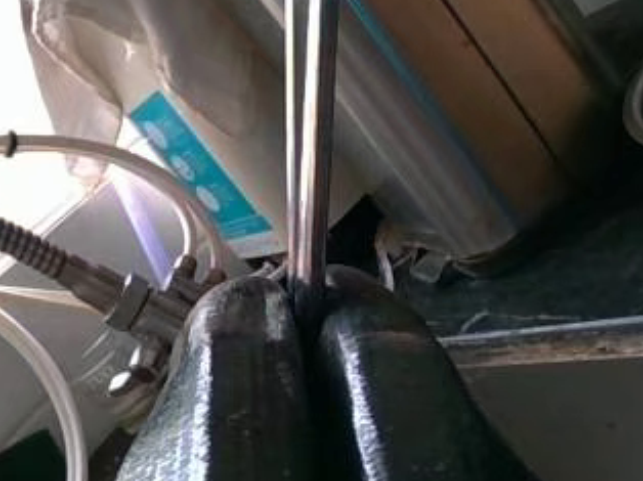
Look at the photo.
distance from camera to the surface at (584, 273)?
~32.1 cm
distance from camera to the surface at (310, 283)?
~9.0 cm
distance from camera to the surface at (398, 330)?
~7.8 cm
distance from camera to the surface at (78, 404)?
~46.5 cm
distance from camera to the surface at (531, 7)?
~35.0 cm
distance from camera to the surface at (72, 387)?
~46.9 cm
